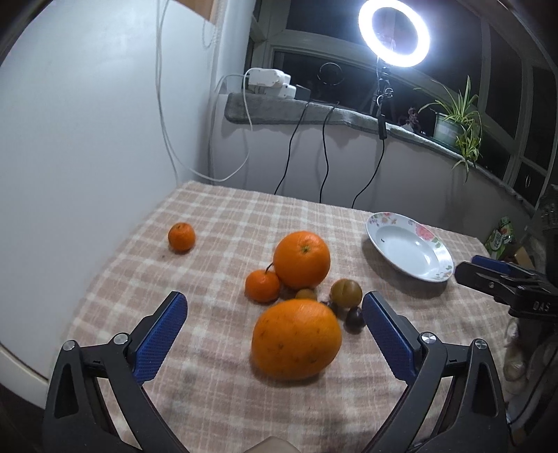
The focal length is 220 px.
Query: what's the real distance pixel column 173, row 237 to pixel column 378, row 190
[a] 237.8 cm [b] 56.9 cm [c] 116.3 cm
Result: b
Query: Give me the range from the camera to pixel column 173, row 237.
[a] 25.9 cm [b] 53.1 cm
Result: a
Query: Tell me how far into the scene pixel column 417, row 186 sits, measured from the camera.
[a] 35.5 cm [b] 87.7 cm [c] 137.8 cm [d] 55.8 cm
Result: d
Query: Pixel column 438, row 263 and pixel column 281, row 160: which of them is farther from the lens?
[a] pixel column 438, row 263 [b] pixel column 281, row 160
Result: b
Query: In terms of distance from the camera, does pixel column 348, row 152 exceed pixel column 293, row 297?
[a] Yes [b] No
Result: a
